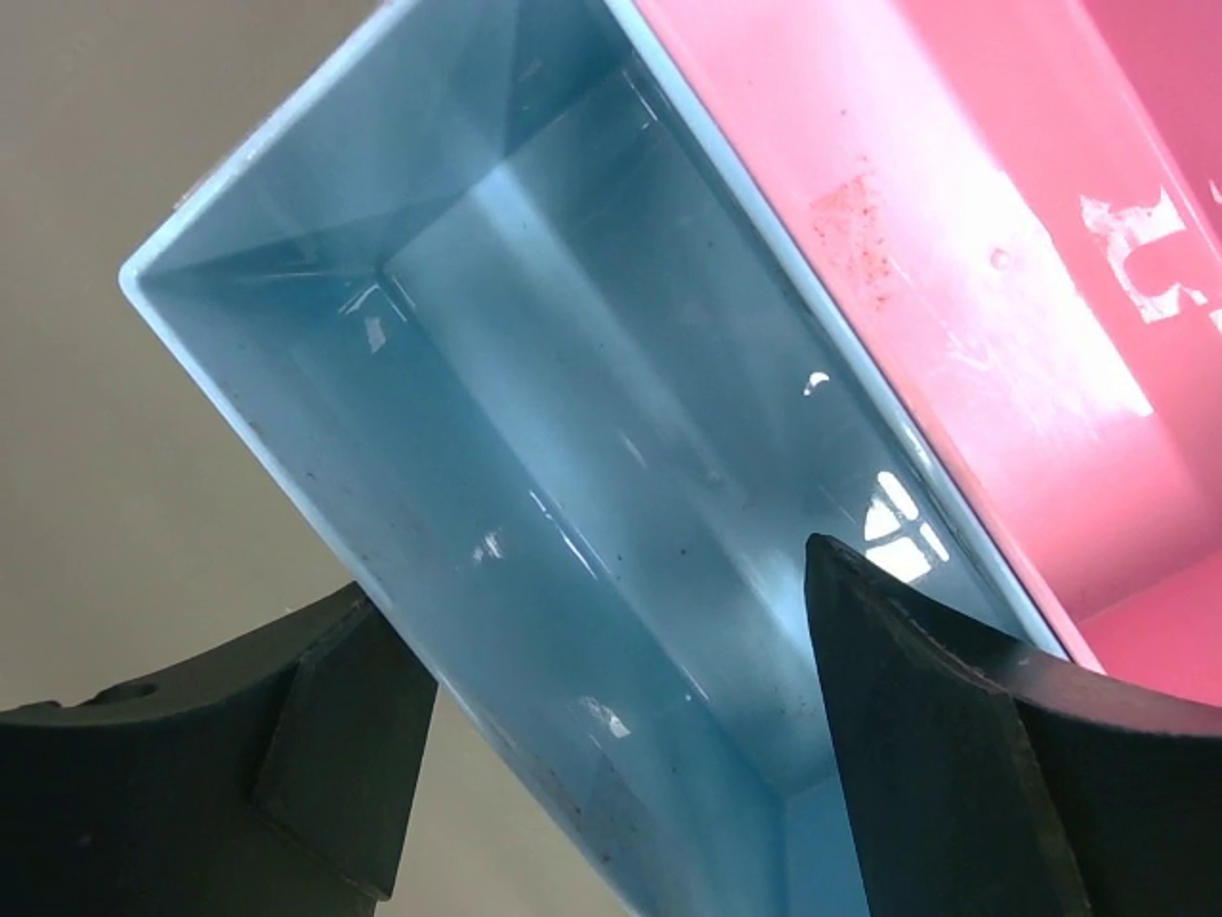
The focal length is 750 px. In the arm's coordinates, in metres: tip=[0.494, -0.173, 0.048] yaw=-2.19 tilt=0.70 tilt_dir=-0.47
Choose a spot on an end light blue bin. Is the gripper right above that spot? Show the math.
End light blue bin: pixel (489, 295)
Going straight down, the gripper lands at: (638, 525)
Error right in the image: about -0.032 m
Error up in the image: about 0.051 m
Image right, in the arm's axes = (cos(yaw), sin(yaw)) = (cos(-2.19), sin(-2.19)) = (-0.580, -0.814)
Image up, in the arm's axes = (-sin(yaw), cos(yaw)) = (0.814, -0.580)
Move = error right * image right + error up * image up = -0.032 * (-0.580, -0.814) + 0.051 * (0.814, -0.580) = (0.060, -0.004) m
Goal = tip + move = (0.494, -0.173) + (0.060, -0.004) = (0.554, -0.177) m
Distance to move = sqrt(0.060^2 + (-0.004)^2) = 0.060 m
Lined up (within 0.02 m)? 0.060 >= 0.02, so no
